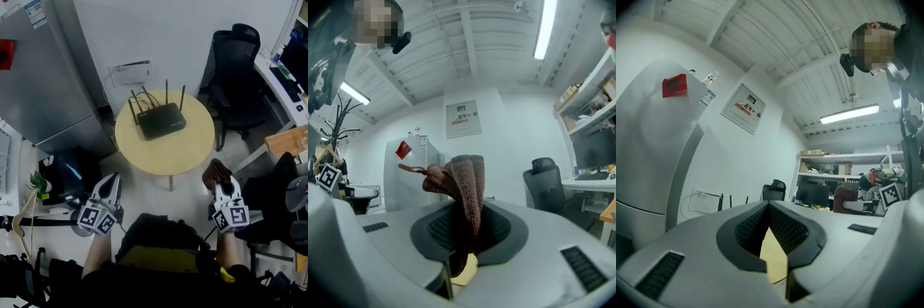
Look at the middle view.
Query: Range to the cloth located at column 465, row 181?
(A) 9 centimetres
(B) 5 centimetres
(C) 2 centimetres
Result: (A)
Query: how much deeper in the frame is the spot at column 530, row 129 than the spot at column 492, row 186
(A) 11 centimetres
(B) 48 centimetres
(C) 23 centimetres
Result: (C)
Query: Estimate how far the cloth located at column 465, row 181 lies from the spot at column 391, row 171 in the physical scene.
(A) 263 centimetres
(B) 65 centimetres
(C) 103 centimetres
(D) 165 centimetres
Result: (C)
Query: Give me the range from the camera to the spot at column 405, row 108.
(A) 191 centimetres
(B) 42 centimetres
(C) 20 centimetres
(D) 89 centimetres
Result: (A)
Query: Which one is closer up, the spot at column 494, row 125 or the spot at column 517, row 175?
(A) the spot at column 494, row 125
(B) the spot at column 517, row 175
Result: (B)
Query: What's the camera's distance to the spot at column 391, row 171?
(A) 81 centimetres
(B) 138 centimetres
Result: (A)
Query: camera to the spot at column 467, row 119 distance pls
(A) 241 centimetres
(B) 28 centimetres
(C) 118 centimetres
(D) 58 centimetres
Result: (C)
